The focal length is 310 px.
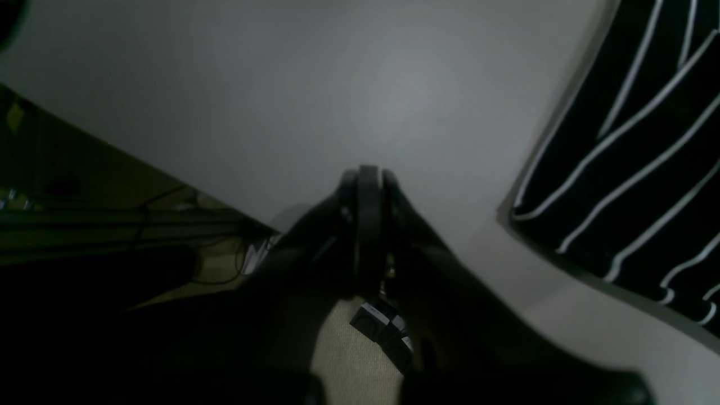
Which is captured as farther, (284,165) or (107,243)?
(107,243)

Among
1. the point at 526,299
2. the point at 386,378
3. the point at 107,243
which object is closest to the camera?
the point at 526,299

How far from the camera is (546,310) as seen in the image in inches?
7.00

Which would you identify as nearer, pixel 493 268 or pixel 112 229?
pixel 493 268

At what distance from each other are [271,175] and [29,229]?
31.3cm

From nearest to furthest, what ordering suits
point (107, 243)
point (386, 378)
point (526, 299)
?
point (526, 299) → point (107, 243) → point (386, 378)

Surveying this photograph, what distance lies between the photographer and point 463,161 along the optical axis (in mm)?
187

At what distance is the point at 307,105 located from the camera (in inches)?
8.04

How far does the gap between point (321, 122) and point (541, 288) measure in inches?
6.69

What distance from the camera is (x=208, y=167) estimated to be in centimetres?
21.3

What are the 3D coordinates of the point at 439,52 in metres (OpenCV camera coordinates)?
(0.046, -0.097, 0.193)

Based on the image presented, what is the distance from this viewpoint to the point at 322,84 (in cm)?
20.4

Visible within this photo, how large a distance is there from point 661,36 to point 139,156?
1.130 feet

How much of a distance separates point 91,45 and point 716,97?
1.379ft

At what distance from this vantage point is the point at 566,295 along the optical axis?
0.579 ft

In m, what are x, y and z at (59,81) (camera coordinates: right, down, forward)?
(-0.242, -0.098, 0.236)

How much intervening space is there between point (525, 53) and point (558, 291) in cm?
14.4

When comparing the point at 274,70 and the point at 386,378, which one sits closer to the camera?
the point at 274,70

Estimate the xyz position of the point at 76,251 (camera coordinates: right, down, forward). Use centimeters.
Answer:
(-34.6, 5.5, 36.1)

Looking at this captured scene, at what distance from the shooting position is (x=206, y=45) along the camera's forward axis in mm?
219

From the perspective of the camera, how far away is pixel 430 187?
189 mm

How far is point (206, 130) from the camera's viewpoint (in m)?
0.215

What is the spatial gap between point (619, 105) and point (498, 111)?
66mm
